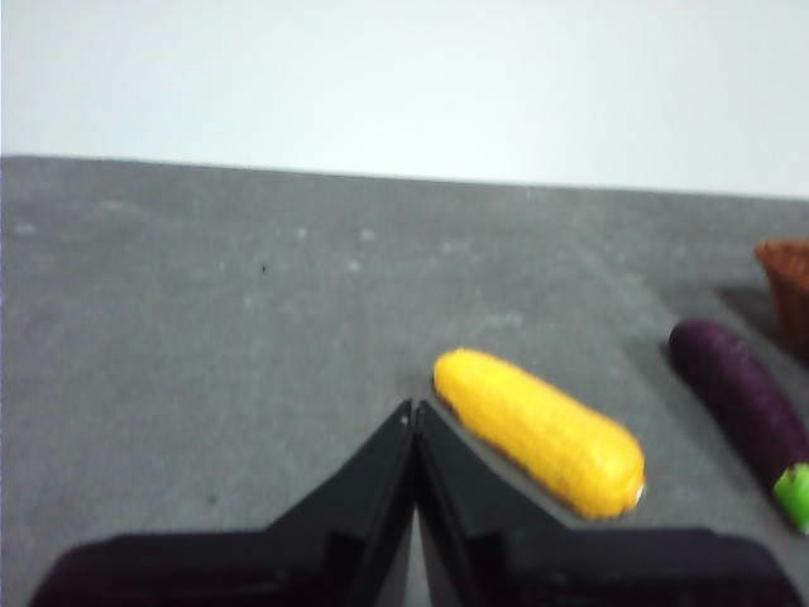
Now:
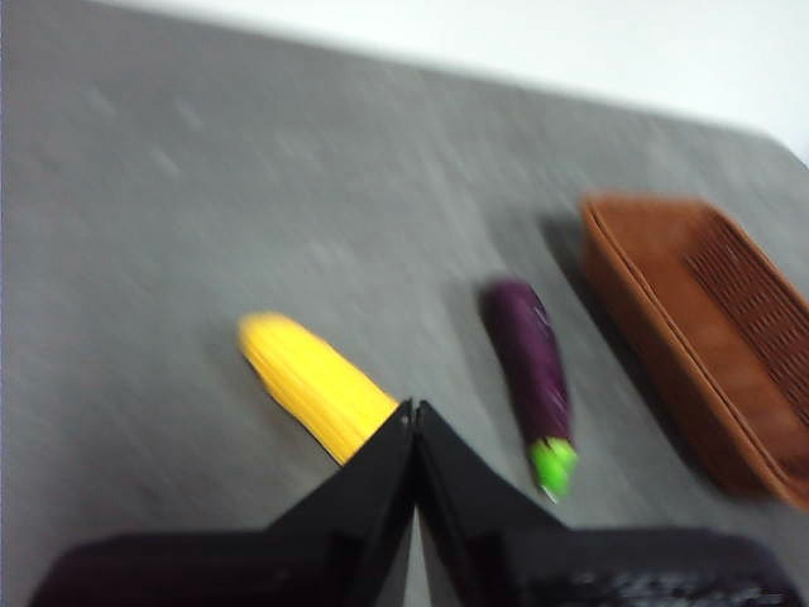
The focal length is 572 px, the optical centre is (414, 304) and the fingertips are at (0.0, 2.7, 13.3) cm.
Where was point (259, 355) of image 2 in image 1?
[454, 383]
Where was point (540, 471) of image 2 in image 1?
[793, 510]
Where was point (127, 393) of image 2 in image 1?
[334, 418]
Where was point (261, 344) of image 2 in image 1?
[453, 372]
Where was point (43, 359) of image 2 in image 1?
[264, 393]
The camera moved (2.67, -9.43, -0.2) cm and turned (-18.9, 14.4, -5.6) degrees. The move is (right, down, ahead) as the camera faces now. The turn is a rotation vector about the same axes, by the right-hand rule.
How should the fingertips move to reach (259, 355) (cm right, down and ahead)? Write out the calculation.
Match in image 1: (454, 383)
Lens distortion: small
With the camera's turn undone = (454, 383) rotated by (18.9, -14.4, 5.6) degrees = (309, 188)
Parallax in y = 188 - 355 = -167 px
Pixels from centre = 188 - 304 = -116 px
Depth = (focal length * move down - pixels from centre * move ahead) / parallax = (572 * (-9.43) - (-116) * (-0.2)) / (-167) = (-5393.96 - 23.2) / (-167) = -5417.16 / (-167) = 32.4 cm
Right of the camera = (x - centre x) * depth / focal length = (259 - 414) * 32.4 / 572 = -8.8 cm
Down from the camera = (y - centre y) * depth / focal length = (355 - 304) * 32.4 / 572 = 2.9 cm
Offset = (right, down, depth) - fingertips = (-8.8, 2.9, 32.4) - (0.0, 2.7, 13.3) = (-8.8, 0.2, 19.1) cm
Between the fingers? no
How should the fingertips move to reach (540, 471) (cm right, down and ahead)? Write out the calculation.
Match in image 1: (793, 510)
Lens distortion: small
With the camera's turn undone = (793, 510) rotated by (18.9, -14.4, 5.6) degrees = (587, 324)
Parallax in y = 324 - 471 = -147 px
Pixels from centre = 324 - 304 = 20 px
Depth = (focal length * move down - pixels from centre * move ahead) / parallax = (572 * (-9.43) - 20 * (-0.2)) / (-147) = (-5393.96 - (-4)) / (-147) = -5389.96 / (-147) = 36.7 cm
Right of the camera = (x - centre x) * depth / focal length = (540 - 414) * 36.7 / 572 = 8.1 cm
Down from the camera = (y - centre y) * depth / focal length = (471 - 304) * 36.7 / 572 = 10.7 cm
Offset = (right, down, depth) - fingertips = (8.1, 10.7, 36.7) - (0.0, 2.7, 13.3) = (8.1, 8.0, 23.4) cm
Between the fingers? no
